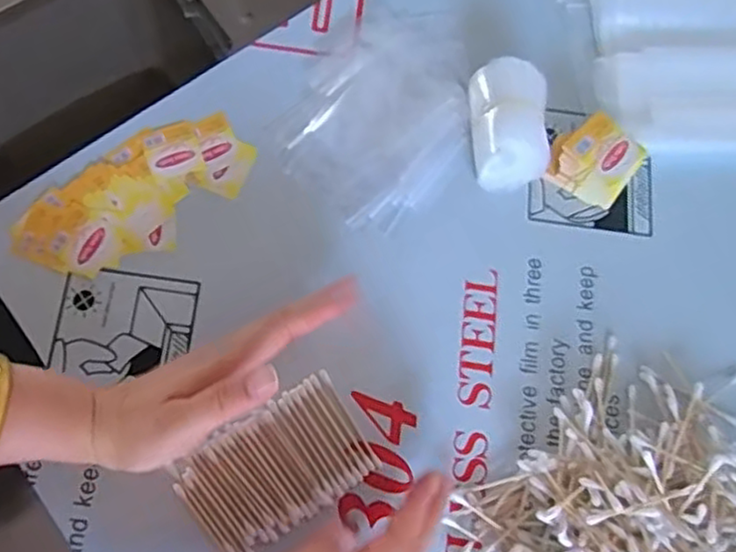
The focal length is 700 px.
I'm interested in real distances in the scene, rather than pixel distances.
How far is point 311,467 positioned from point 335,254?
14.4 centimetres

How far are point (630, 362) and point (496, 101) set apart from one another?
0.199 meters

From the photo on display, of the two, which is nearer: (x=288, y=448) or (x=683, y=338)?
(x=288, y=448)

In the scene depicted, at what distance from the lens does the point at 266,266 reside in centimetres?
47.7

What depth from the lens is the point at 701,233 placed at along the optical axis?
1.705 ft

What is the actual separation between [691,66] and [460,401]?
1.012 feet

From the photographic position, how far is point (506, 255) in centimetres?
49.8

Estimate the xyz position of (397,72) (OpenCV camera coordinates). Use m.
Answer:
(0.020, -0.150, 0.519)

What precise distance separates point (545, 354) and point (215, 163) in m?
0.264

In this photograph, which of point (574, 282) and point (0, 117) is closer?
point (574, 282)

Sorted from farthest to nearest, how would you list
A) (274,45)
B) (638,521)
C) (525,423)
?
(274,45) > (525,423) > (638,521)

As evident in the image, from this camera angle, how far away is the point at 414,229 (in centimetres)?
49.5

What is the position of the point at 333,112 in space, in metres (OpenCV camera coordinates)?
(-0.026, -0.119, 0.508)

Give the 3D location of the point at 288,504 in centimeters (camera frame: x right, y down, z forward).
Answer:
(-5.1, 14.3, 43.1)

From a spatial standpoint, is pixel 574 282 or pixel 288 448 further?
pixel 574 282

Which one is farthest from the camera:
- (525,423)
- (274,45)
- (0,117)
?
(0,117)

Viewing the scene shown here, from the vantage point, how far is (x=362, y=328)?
18.58 inches

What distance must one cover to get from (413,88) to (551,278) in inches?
6.66

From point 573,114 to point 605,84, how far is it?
0.033m

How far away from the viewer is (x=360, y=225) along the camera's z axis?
0.489 metres

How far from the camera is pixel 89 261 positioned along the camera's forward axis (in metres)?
0.459

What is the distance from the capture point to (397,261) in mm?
488

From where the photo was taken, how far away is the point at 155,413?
0.356 m
